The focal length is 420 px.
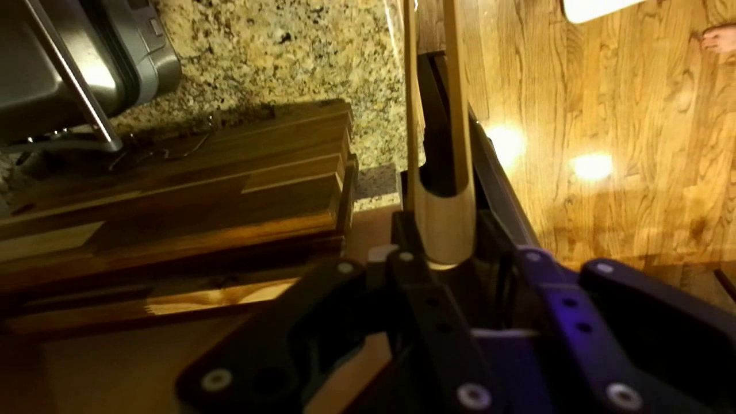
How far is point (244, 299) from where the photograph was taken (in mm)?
457

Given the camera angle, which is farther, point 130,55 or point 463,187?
point 130,55

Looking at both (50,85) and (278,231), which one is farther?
(50,85)

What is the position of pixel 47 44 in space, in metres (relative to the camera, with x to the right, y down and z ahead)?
(-0.341, -0.173, 0.445)

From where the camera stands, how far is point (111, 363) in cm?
47.6

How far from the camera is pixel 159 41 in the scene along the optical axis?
0.595 metres

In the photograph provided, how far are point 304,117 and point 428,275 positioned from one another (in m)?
0.559

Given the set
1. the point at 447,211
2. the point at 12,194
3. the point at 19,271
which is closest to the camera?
the point at 447,211

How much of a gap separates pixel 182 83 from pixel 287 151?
0.261 metres

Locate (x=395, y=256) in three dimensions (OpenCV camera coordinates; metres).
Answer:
(0.007, 0.015, 0.127)

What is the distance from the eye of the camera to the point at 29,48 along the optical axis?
491mm

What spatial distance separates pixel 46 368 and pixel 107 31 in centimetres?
41.2

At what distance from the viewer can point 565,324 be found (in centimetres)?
9.1

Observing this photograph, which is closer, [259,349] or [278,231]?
[259,349]

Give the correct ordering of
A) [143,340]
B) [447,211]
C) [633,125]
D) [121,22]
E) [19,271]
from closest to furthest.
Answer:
[447,211] → [19,271] → [143,340] → [121,22] → [633,125]

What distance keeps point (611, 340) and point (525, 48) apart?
1.659 meters

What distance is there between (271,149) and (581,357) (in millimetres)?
521

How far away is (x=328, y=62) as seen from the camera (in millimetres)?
644

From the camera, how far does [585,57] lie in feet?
5.111

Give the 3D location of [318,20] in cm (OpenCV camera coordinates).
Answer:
(-7.5, -27.2, 61.2)

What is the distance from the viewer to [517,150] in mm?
1771

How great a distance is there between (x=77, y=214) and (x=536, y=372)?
591 millimetres

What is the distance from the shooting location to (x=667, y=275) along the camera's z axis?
85.72 inches
